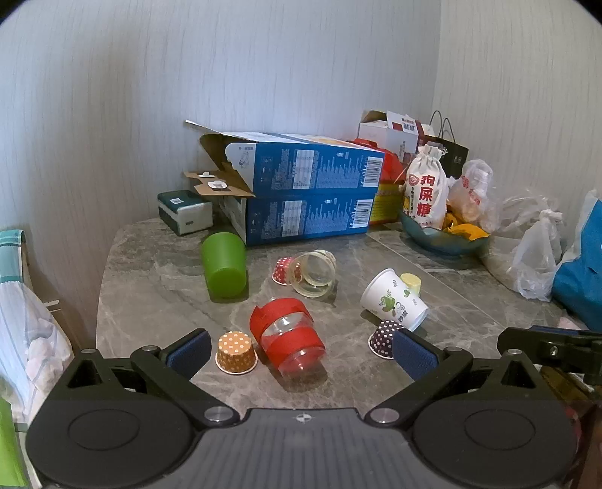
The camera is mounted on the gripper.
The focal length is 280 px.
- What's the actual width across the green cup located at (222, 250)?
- 63 mm
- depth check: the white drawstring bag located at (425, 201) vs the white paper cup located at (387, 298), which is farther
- The white drawstring bag
